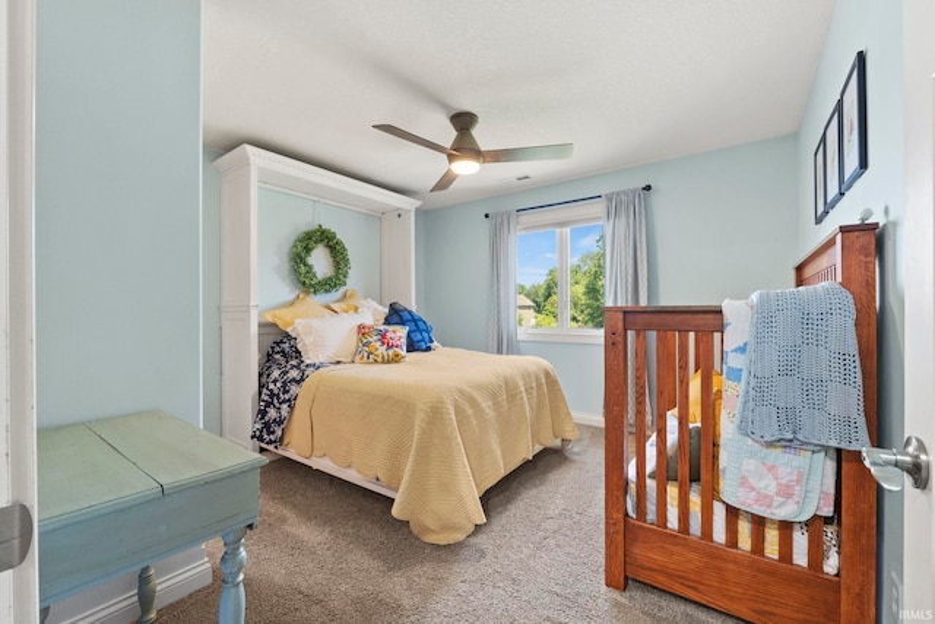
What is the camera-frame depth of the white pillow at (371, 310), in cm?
394.7
